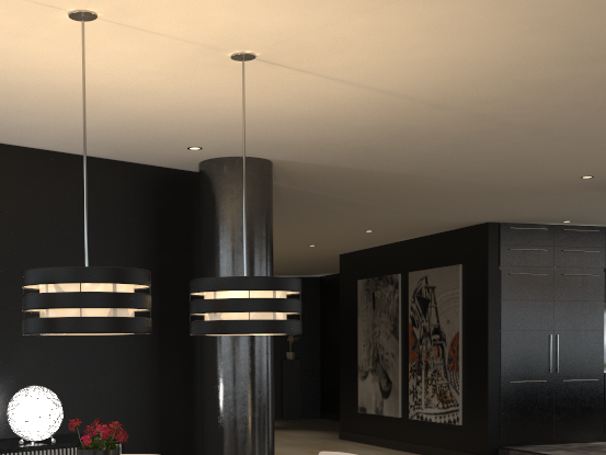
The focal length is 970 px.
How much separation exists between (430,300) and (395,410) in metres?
1.64

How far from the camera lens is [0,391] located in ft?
20.4

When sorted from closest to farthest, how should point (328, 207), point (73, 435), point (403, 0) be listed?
point (403, 0), point (73, 435), point (328, 207)

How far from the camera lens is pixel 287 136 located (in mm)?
6535

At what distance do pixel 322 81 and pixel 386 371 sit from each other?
27.0ft

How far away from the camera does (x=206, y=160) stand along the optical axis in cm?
722

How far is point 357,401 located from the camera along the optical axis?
13.7m

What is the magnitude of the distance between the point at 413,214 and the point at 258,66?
5664 millimetres

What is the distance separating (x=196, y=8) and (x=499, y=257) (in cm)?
761

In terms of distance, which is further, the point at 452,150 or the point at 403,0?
the point at 452,150

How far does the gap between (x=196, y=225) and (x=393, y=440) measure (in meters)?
6.19

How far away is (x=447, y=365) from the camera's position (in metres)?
11.6

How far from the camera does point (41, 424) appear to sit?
5795mm

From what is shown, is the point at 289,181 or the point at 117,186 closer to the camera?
the point at 117,186

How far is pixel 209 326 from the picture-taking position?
4395mm

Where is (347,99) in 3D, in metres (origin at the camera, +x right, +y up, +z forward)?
(0.24, 0.70, 5.64)

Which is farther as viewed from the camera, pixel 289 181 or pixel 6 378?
pixel 289 181

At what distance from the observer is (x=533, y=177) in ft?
27.4

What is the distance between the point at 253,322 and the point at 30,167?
9.50ft

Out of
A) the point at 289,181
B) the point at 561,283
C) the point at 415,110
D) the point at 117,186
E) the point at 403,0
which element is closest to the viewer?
the point at 403,0

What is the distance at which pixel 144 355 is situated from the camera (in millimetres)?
7111

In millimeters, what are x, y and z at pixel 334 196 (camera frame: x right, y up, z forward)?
(284, 268, 9109)

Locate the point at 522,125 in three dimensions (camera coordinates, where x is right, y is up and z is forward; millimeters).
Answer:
(1364, 616, 6433)
